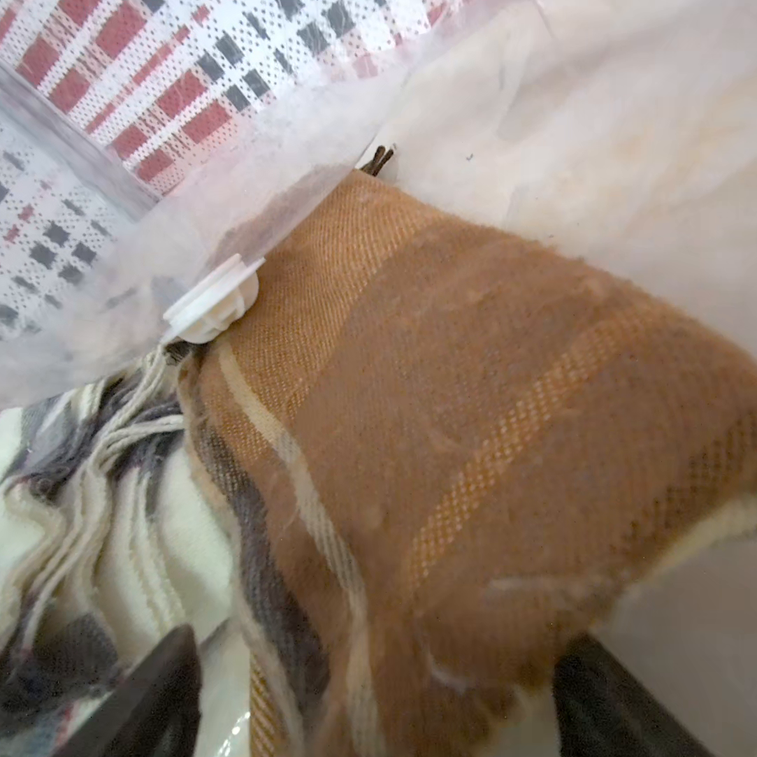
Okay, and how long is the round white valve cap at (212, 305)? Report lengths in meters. approx. 0.047 m
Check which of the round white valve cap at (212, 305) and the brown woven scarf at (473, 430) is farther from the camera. the round white valve cap
